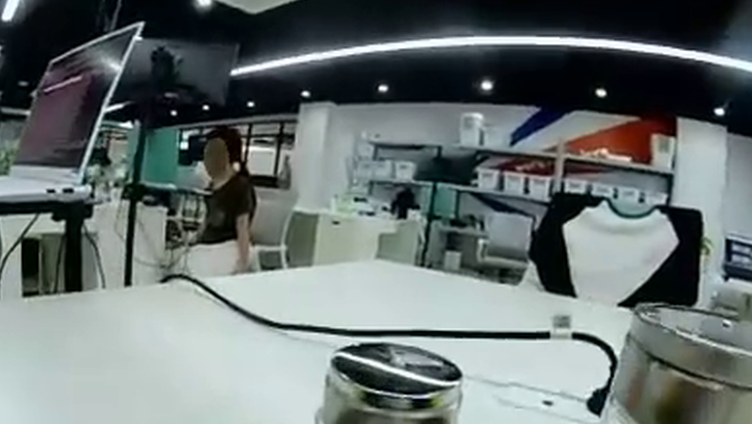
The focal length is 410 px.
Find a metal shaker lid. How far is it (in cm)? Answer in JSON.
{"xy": [391, 393], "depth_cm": 11.1}
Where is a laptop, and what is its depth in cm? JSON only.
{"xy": [80, 78], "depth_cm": 46.9}
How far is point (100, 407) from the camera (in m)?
0.20
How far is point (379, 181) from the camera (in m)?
5.56
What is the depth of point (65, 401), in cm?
19.2
